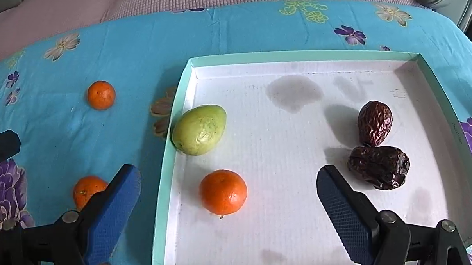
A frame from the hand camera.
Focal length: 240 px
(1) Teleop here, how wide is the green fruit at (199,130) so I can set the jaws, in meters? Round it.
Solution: 0.04 meters.
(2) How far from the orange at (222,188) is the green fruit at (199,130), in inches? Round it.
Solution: 2 inches.
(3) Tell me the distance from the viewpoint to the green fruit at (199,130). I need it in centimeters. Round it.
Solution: 19 centimeters.
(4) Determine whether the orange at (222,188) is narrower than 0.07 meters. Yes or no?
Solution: Yes.
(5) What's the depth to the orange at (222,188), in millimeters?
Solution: 161 millimeters.
